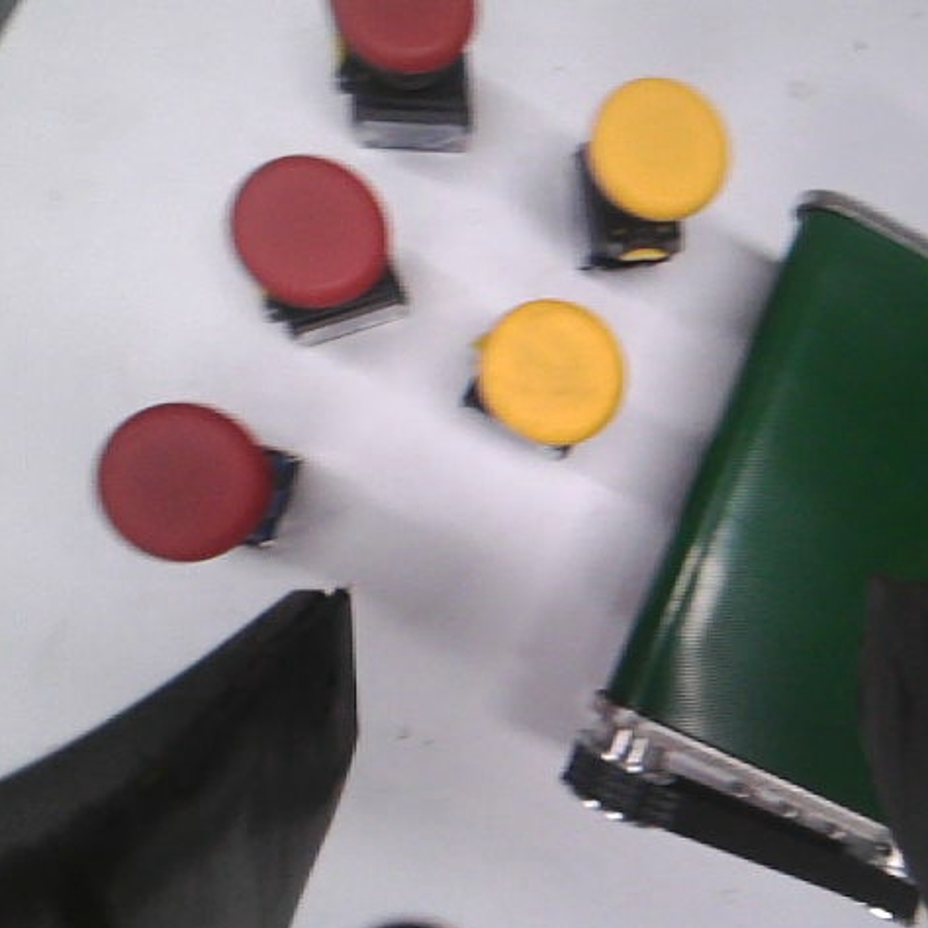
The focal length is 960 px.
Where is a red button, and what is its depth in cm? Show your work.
Location: (183, 470)
Opposite edges: (185, 404), (185, 560)
Span in the image = 560 - 404 = 156 px
Real span ~ 3.7 cm
Depth = focal length * real span / span in the image = 960 * 3.7 / 156 = 22.8 cm
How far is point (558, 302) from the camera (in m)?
0.25
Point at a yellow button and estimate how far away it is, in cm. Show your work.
Location: (656, 141)
Opposite edges: (593, 127), (725, 171)
Span in the image = sqrt((725 - 593)**2 + (171 - 127)**2) = 139 px
Real span ~ 3.7 cm
Depth = focal length * real span / span in the image = 960 * 3.7 / 139 = 25.6 cm
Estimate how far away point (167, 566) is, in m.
0.29
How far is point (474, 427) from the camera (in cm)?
31.4
